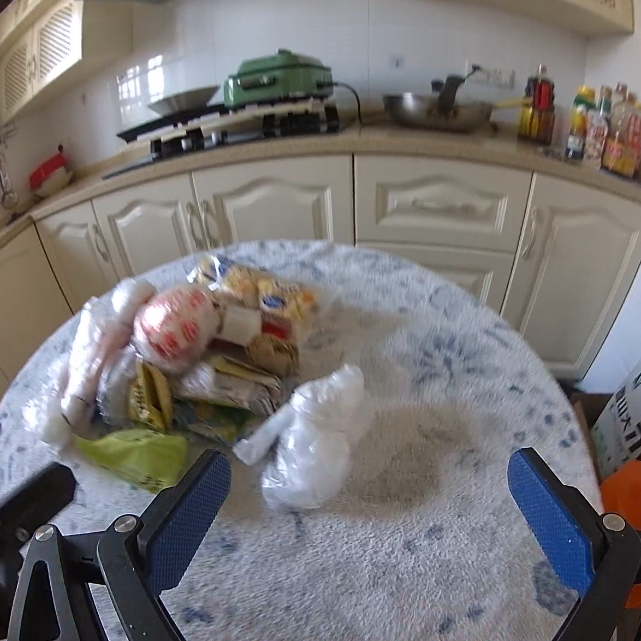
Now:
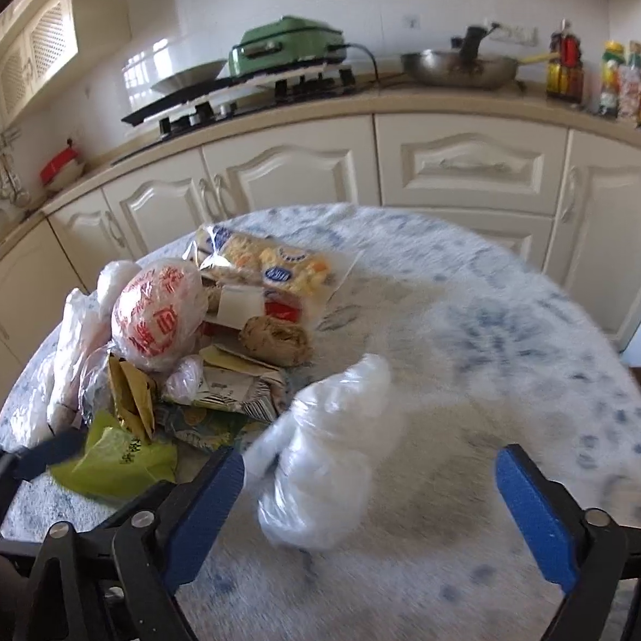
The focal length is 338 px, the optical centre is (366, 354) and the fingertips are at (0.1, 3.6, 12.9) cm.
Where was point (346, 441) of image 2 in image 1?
[332, 424]
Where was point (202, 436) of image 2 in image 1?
[213, 428]
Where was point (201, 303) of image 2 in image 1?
[214, 320]
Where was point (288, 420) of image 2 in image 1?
[287, 409]
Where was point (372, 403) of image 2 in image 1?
[351, 398]
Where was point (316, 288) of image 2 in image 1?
[304, 315]
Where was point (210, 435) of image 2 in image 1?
[219, 427]
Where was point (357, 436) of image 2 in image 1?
[341, 421]
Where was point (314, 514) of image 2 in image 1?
[308, 477]
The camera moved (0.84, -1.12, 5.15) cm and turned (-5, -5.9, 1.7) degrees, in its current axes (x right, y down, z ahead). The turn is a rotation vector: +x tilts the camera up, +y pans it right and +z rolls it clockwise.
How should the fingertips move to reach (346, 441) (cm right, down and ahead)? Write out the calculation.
In image 1: (332, 424)
Lens distortion: small
With the camera's turn undone = (332, 424) rotated by (5, 5.9, -1.7) degrees = (369, 394)
Parallax in y = 394 - 441 = -47 px
Pixels from centre = 394 - 354 = 40 px
Depth = (focal length * move down - pixels from centre * move ahead) / parallax = (338 * (-1.12) - 40 * 5.15) / (-47) = (-378.56 - 206) / (-47) = -584.56 / (-47) = 12.4 cm
Right of the camera = (x - centre x) * depth / focal length = (346 - 366) * 12.4 / 338 = -0.7 cm
Down from the camera = (y - centre y) * depth / focal length = (441 - 354) * 12.4 / 338 = 3.2 cm
From the fingertips = (right, down, depth) - fingertips = (-0.7, 3.2, 12.4) - (0.1, 3.6, 12.9) = (-0.8, -0.4, -0.5) cm
Would closing now pinch that exact spot? yes
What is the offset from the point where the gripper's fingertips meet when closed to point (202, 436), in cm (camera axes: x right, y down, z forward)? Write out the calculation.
In image 1: (213, 428)
Lens distortion: large, but it has little effect on this depth
With the camera's turn undone = (213, 428) rotated by (5, 5.9, -1.7) degrees = (257, 399)
Parallax in x = 257 - 202 = 55 px
Pixels from centre = 257 - 366 = -109 px
Depth = (focal length * move right - pixels from centre * move ahead) / parallax = (338 * 0.84 - (-109) * 5.15) / 55 = (283.92 - (-561.35)) / 55 = 845.27 / 55 = 15.4 cm
Right of the camera ~ -8.3 cm
Down from the camera ~ 4.2 cm
From the fingertips = (right, down, depth) - fingertips = (-8.3, 4.2, 15.4) - (0.1, 3.6, 12.9) = (-8.4, 0.6, 2.5) cm
Would closing now pinch that exact spot? no
